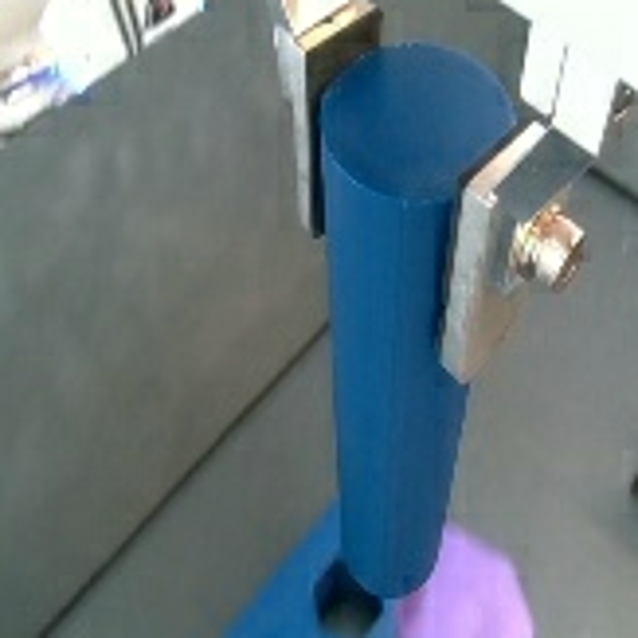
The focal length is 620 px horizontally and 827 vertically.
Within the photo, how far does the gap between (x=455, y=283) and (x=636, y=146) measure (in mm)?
545

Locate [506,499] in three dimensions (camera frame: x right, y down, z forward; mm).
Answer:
(138, 99, 435)

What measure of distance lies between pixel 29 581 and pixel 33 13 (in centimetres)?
70.5

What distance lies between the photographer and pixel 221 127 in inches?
18.93

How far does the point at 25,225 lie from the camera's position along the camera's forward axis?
41.1cm

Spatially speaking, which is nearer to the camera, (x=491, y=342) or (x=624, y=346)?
(x=491, y=342)

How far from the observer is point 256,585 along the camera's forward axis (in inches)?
16.36

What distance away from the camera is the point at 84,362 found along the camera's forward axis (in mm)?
424

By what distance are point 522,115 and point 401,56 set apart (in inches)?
21.46

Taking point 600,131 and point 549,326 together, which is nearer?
point 600,131

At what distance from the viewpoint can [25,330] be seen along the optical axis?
407mm

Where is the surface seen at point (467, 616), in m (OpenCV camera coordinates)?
(0.061, 0.092, 0.242)

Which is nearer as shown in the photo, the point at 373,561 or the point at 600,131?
the point at 600,131

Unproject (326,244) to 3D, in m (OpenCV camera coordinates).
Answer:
(0.002, -0.013, 0.152)

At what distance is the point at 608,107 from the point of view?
0.10 meters

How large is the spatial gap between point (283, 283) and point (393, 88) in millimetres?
365

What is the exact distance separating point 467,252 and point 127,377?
0.36m

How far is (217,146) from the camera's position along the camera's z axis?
0.48 metres

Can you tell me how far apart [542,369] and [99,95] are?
36.6cm

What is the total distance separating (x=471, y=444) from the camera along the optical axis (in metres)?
0.46

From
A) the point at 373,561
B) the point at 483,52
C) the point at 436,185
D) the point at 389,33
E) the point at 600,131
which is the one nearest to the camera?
the point at 600,131

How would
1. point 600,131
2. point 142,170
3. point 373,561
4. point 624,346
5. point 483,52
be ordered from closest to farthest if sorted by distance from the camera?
1. point 600,131
2. point 373,561
3. point 142,170
4. point 624,346
5. point 483,52

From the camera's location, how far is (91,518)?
422 millimetres
